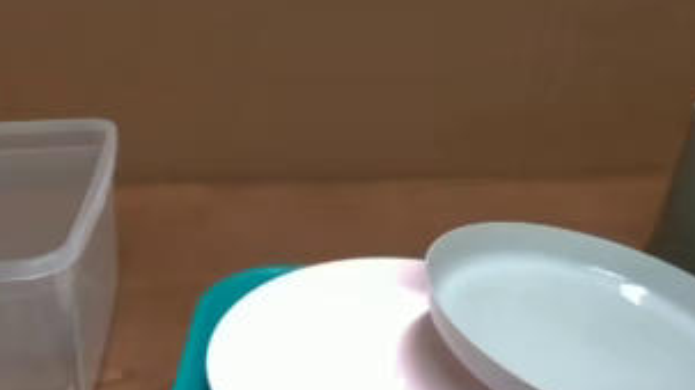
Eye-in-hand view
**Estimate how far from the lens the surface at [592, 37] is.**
Approximately 60cm.

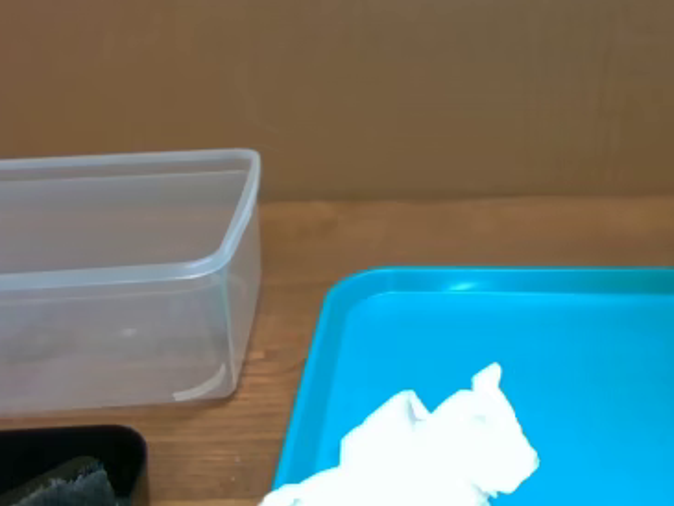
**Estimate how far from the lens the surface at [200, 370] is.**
Approximately 36cm.

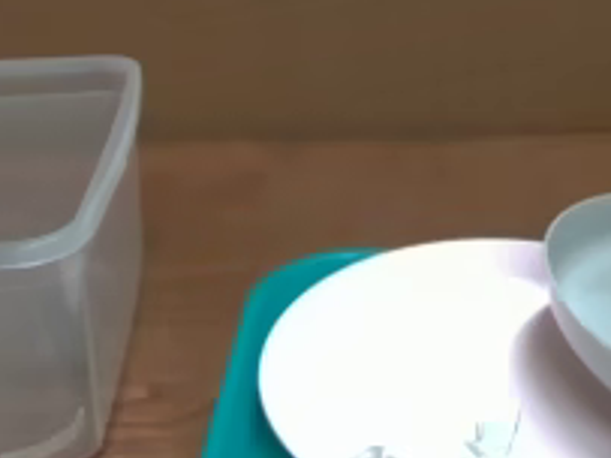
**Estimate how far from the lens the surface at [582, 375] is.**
Approximately 39cm.

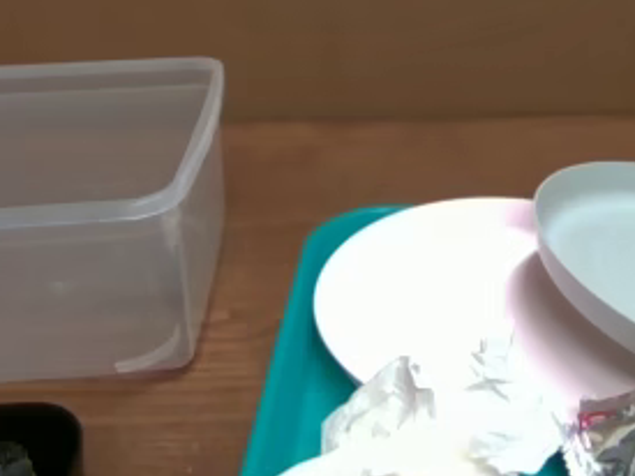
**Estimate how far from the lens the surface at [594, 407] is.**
Approximately 29cm.

